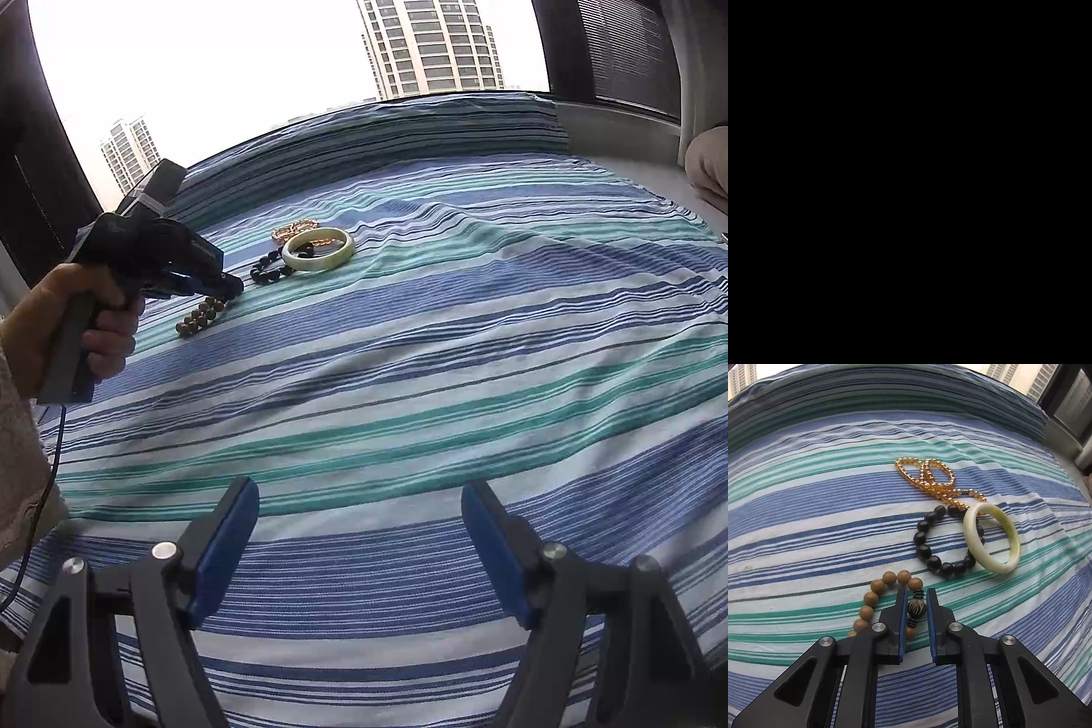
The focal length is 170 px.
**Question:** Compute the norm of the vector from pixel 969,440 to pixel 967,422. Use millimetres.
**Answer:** That's roughly 96 millimeters.

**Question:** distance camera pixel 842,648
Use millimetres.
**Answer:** 64 millimeters.

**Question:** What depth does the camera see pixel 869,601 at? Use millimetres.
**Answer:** 124 millimeters.

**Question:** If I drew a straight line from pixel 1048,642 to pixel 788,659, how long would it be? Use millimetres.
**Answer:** Straight line: 265 millimeters.

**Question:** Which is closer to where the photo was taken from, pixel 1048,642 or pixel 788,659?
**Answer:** Pixel 788,659 is closer.

